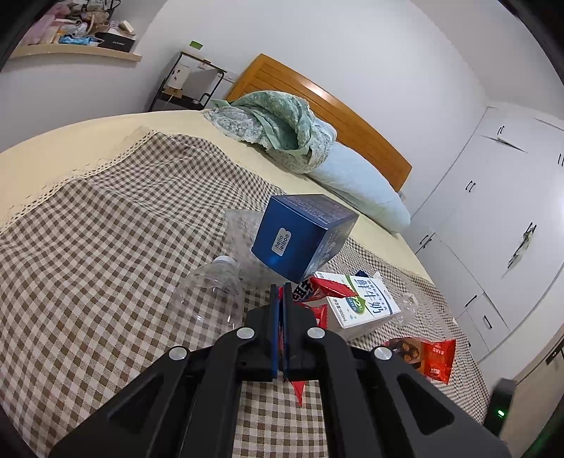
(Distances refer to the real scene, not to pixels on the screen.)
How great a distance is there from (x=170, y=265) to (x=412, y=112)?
2.288 m

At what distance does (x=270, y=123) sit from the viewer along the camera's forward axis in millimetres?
847

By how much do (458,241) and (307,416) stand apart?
79.93 inches

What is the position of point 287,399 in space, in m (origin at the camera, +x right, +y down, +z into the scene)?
(0.008, 0.146, 0.156)

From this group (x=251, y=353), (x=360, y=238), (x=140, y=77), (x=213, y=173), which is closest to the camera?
(x=251, y=353)

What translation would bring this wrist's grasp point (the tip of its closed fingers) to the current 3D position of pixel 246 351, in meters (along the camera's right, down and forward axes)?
(-0.012, 0.007, -0.058)

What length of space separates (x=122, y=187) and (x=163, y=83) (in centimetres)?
140.5

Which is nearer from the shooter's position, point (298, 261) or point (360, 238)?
point (298, 261)

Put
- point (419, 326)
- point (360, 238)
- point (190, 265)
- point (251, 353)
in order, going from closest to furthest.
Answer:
point (251, 353) → point (190, 265) → point (419, 326) → point (360, 238)

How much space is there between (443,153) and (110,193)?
2.655 meters

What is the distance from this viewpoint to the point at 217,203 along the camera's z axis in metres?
0.342

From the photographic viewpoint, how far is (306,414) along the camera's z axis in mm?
150

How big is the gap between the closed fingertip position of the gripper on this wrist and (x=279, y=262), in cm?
6.1

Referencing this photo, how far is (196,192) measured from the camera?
33.1 centimetres

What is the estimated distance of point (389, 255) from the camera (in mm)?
875

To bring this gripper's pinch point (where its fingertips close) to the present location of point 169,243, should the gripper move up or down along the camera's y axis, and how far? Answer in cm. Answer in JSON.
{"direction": "up", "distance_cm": 2.7}

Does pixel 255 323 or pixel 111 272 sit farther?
pixel 111 272

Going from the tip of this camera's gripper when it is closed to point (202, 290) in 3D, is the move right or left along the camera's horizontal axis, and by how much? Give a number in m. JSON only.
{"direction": "left", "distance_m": 0.075}

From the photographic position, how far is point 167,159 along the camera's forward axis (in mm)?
337

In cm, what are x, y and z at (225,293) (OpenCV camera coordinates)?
(-5.6, 5.9, 21.9)

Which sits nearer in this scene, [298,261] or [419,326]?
[298,261]

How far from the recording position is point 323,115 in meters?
1.547

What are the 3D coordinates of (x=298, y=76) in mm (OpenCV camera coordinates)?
(154, -1271, 1387)

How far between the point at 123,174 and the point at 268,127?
721 mm

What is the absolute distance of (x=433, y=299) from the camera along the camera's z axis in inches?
31.95

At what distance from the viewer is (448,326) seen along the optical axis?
2.174 ft

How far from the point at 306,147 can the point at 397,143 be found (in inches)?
56.54
